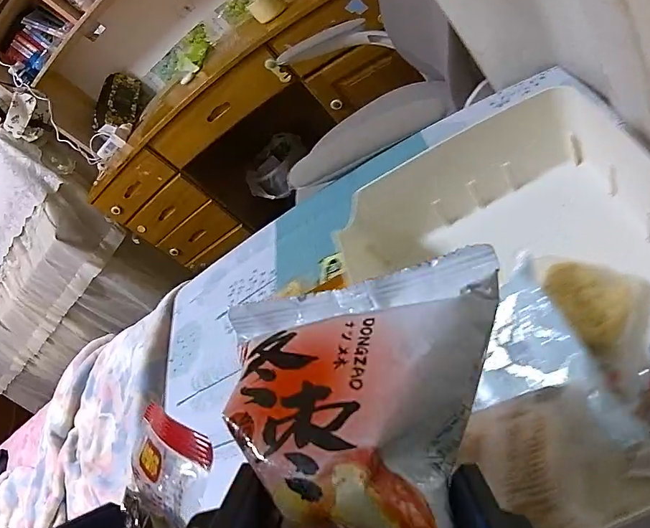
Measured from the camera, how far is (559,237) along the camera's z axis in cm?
33.2

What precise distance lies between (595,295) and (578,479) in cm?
15.2

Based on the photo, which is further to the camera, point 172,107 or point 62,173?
point 62,173

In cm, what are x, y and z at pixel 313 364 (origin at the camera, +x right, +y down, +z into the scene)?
(-0.3, 2.4, 10.4)

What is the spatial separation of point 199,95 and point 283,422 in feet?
4.220

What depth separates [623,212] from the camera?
306 millimetres

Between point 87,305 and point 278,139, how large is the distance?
102.9 cm

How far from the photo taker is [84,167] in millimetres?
1525

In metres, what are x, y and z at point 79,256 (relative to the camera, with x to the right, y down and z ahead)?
(-0.905, -0.071, 1.451)

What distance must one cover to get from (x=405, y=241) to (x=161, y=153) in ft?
3.756

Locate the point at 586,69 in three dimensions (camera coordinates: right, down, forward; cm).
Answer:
(28.5, -24.2, 40.5)

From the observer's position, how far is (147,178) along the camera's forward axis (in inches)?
54.48

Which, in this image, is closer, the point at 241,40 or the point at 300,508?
the point at 300,508

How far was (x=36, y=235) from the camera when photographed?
1423 mm

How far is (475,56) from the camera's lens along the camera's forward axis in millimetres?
513

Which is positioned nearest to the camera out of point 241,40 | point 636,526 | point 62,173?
point 636,526

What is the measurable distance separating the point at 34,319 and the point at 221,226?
3.208 feet

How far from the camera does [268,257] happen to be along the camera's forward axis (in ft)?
1.876

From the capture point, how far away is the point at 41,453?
3.381 ft

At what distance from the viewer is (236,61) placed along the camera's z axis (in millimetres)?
1134

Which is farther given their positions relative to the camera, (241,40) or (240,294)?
(241,40)

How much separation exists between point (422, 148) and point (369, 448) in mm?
471

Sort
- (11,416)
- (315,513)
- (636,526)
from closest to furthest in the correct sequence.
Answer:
(315,513)
(636,526)
(11,416)
